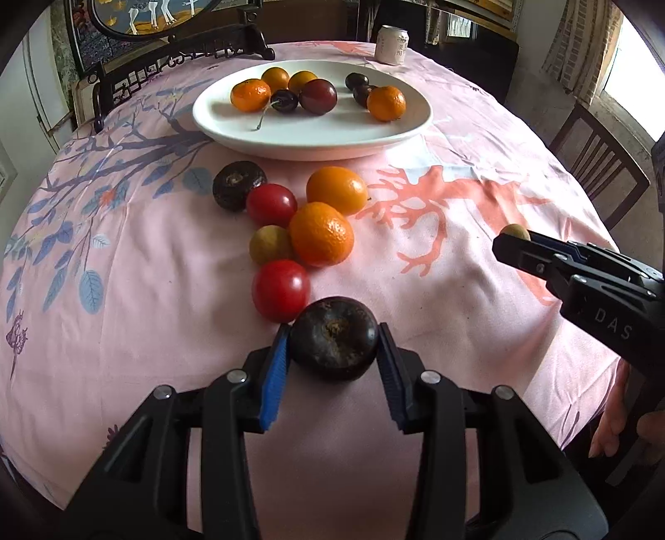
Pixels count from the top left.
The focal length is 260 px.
The dark cherry seen at (x=317, y=96) or the drink can: which one is farther away from the camera?
=> The drink can
Tell me if the dark fruit seen at (x=333, y=340) would slide into a 0.75 inches opening without touching the sides. Answer yes or no.
=> No
